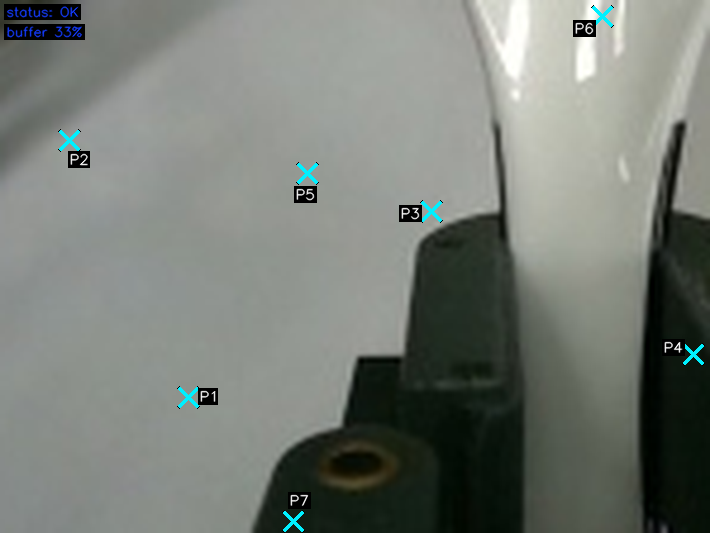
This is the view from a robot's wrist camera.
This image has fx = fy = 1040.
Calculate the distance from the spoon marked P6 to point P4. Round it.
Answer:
3cm
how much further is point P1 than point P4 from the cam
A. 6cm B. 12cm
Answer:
B
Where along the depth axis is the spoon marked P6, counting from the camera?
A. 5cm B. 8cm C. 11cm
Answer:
B
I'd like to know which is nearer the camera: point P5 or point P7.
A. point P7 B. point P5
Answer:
A
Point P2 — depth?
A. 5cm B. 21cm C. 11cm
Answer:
B
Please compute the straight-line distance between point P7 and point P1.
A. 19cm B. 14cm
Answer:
B
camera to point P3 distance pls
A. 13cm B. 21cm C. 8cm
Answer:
B
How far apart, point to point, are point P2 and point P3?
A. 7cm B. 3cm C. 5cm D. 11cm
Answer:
A
